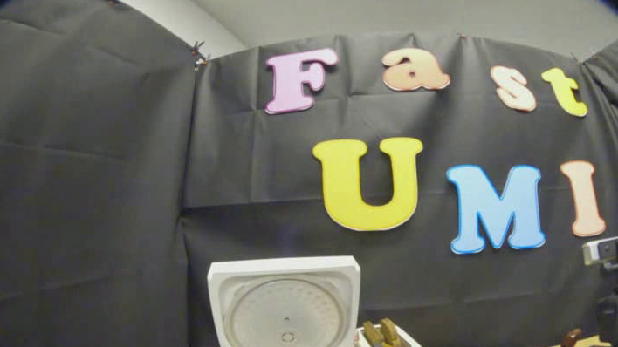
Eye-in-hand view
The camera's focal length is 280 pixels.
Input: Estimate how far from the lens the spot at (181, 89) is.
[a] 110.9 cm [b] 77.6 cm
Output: a
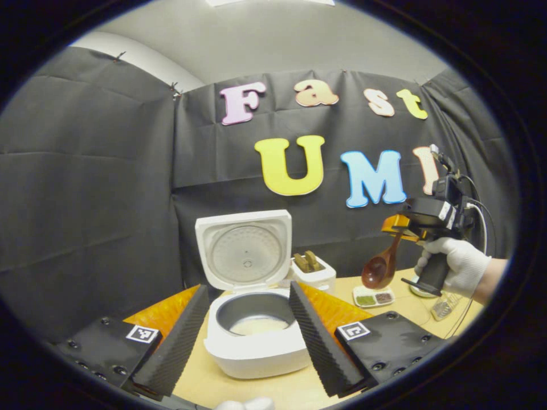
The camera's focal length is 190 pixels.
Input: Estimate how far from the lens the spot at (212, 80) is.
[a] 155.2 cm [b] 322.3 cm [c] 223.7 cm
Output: c
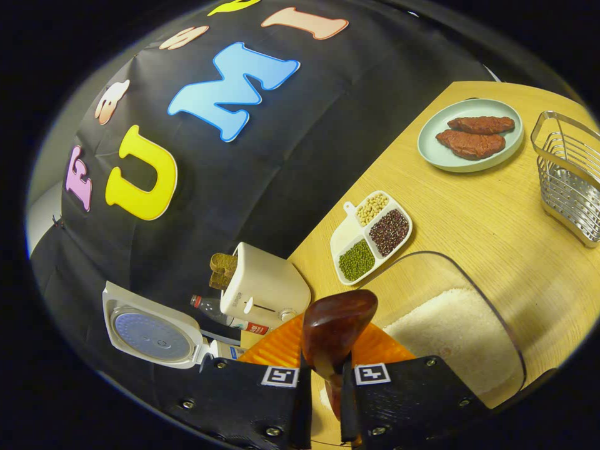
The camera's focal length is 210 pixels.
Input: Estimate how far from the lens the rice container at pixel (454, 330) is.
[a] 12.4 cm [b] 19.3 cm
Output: a
